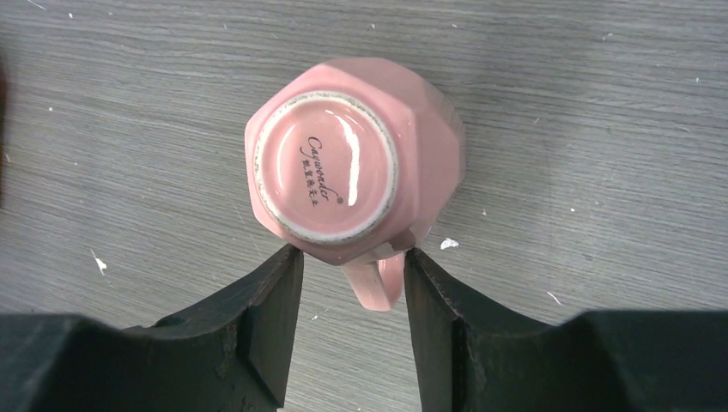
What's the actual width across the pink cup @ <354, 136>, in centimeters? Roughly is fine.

roughly 6 centimeters

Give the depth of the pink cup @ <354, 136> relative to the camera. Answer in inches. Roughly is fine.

roughly 4 inches

